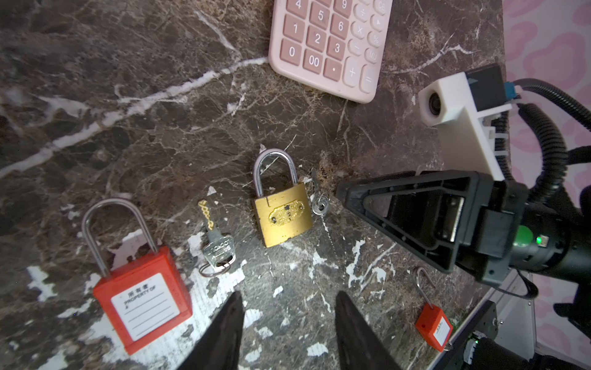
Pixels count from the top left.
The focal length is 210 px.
hmm, the key near column 218, row 251... left of my hand or right? Answer: My answer: left.
In the approach direction, what's the distance between the fingertips and the red padlock near column 434, row 326? Answer: 104 millimetres more.
Which way should I jog the tool to line it up with the red padlock near column 434, row 326, left or right? Answer: The answer is right.
Teleop check — nudging the hand 40 millimetres forward, would it still be short of the key near column 218, row 251? True or false? Answer: true
